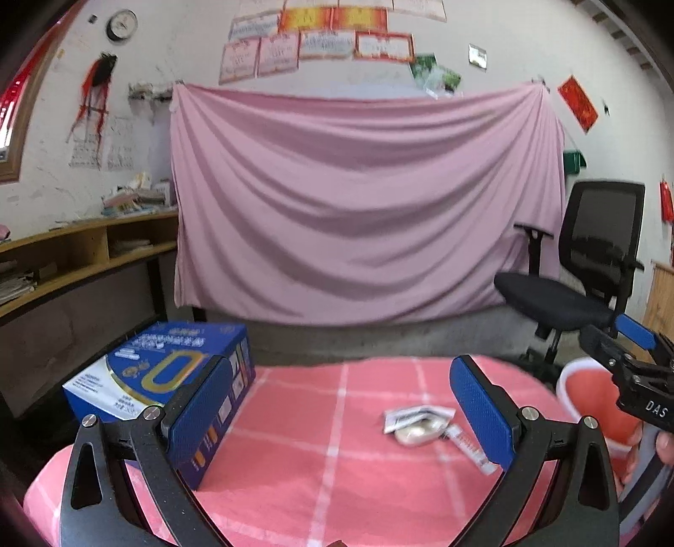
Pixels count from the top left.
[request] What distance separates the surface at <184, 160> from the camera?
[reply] Approx. 87.5 cm
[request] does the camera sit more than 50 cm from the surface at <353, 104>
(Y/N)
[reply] Y
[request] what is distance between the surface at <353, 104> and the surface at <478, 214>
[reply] Approx. 68.9 cm
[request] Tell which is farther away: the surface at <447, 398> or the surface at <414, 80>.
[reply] The surface at <414, 80>
